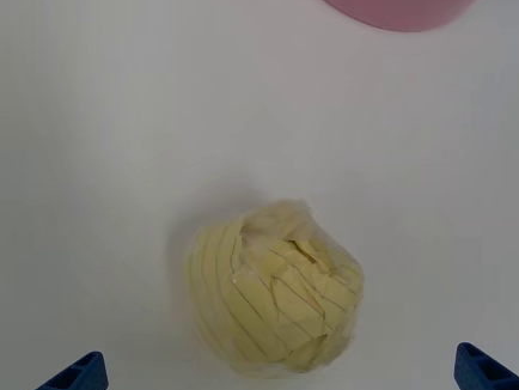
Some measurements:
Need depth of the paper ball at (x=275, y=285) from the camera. About 15.2 centimetres.
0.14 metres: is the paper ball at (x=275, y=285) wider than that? Nope.
